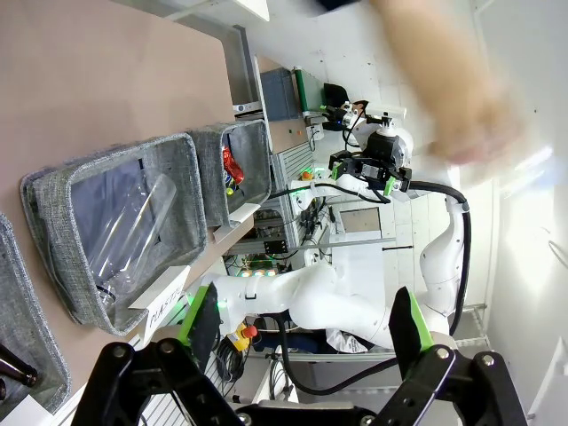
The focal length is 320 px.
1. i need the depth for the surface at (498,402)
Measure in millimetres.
65 mm
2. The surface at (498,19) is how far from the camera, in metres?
2.300 m
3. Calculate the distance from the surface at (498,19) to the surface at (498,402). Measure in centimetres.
373.2 cm
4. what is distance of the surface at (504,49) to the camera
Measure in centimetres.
238.3 cm
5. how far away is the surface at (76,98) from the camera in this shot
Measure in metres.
0.404 m
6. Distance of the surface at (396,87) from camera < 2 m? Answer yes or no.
no
